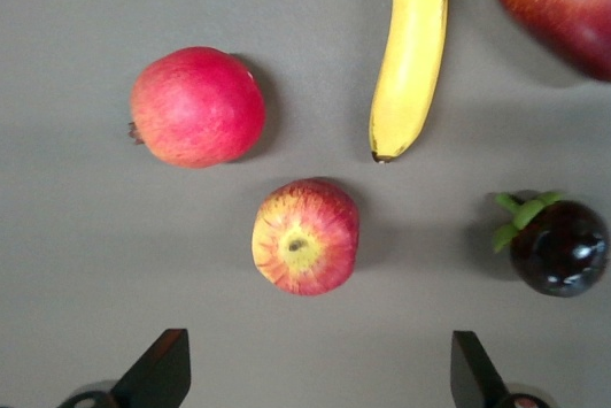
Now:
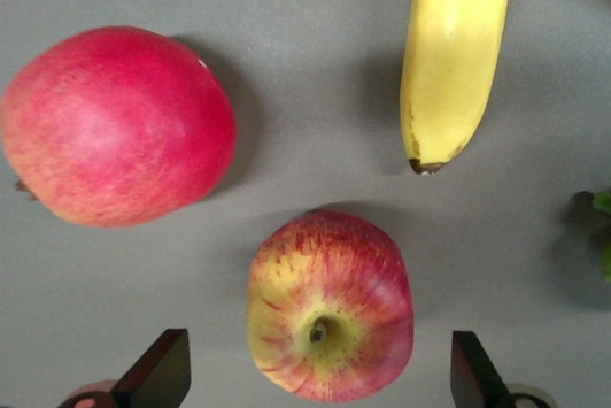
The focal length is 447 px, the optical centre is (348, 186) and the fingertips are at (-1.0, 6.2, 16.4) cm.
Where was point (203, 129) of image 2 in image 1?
[245, 114]
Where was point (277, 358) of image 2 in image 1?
[268, 257]
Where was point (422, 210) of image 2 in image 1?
[379, 189]
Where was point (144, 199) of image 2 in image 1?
[204, 150]
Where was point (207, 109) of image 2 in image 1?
[249, 103]
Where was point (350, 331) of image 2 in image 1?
[314, 248]
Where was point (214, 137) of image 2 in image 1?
[250, 119]
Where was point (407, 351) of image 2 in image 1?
[347, 266]
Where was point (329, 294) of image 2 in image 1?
[304, 222]
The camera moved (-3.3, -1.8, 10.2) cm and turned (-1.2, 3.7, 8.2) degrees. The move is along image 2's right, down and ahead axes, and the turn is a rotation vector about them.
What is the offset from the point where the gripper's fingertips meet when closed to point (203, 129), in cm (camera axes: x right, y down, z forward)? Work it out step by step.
Same point in image 1: (245, 114)
Lens distortion: small
With the camera's turn undone = (245, 114) rotated by (1.2, -3.7, -8.2) degrees = (204, 121)
Parallax in y = 121 - 129 = -8 px, too small to triangulate
Estimated depth ≈ 15.7 cm
Right of the camera = (x - centre x) * depth / focal length = (203 - 348) * 15.7 / 447 = -5.1 cm
Down from the camera = (y - centre y) * depth / focal length = (129 - 186) * 15.7 / 447 = -2.0 cm
From the fingertips = (right, down, depth) - fingertips = (-5.1, -2.0, 15.7) - (-1.0, 6.2, 16.4) = (-4.1, -8.2, -0.7) cm
Between the fingers? no
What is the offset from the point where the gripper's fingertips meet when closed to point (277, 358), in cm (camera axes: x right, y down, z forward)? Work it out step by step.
Same point in image 1: (268, 257)
Lens distortion: small
With the camera's turn undone = (268, 257) rotated by (1.2, -3.7, -8.2) degrees = (249, 261)
Parallax in y = 261 - 358 = -97 px
Pixels from centre = 261 - 186 = 75 px
Depth = (focal length * move down - pixels from centre * move ahead) / parallax = (447 * (-1.8) - 75 * 10.2) / (-97) = (-804.6 - 765) / (-97) = -1569.6 / (-97) = 16.2 cm
Right of the camera = (x - centre x) * depth / focal length = (277 - 348) * 16.2 / 447 = -2.6 cm
Down from the camera = (y - centre y) * depth / focal length = (358 - 186) * 16.2 / 447 = 6.2 cm
From the fingertips = (right, down, depth) - fingertips = (-2.6, 6.2, 16.2) - (-1.0, 6.2, 16.4) = (-1.6, 0.0, -0.2) cm
Between the fingers? yes
